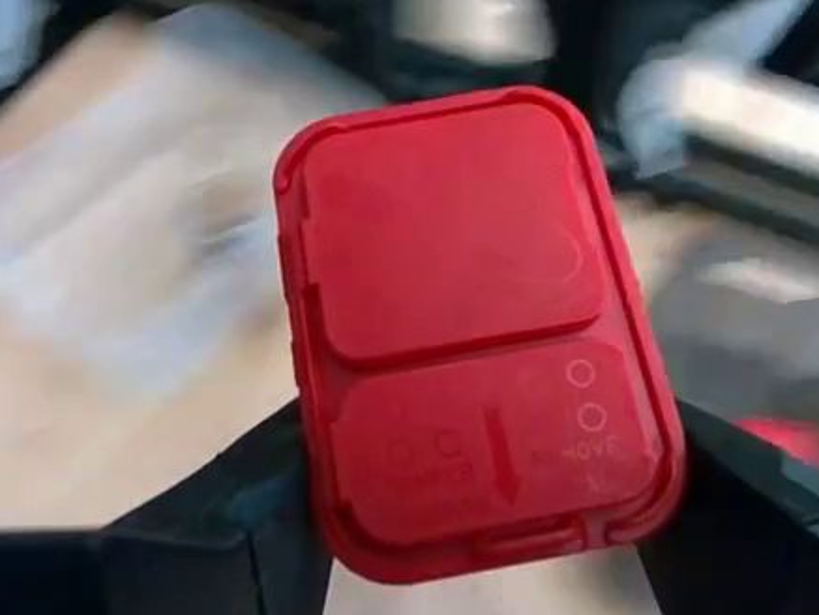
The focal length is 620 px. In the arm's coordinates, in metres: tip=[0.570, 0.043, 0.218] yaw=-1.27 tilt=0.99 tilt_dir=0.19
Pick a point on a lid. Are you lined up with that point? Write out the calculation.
Lid: pixel (458, 291)
Spot straight below the gripper: (469, 412)
Error right in the picture ≈ -0.010 m
Error up in the picture ≈ 0.002 m
Picture right, in the arm's axes = (cos(yaw), sin(yaw)) = (cos(-1.27), sin(-1.27)) = (0.296, -0.955)
Picture up, in the arm's axes = (-sin(yaw), cos(yaw)) = (0.955, 0.296)
Move = error right × picture right + error up × picture up = -0.010 × (0.296, -0.955) + 0.002 × (0.955, 0.296) = (-0.001, 0.010) m
Goal = tip + move = (0.570, 0.043) + (-0.001, 0.010) = (0.569, 0.053) m
Length of the move = √((-0.001)² + 0.010²) = 0.010 m
Lined up (within 0.02 m)? 0.010 < 0.02, so yes
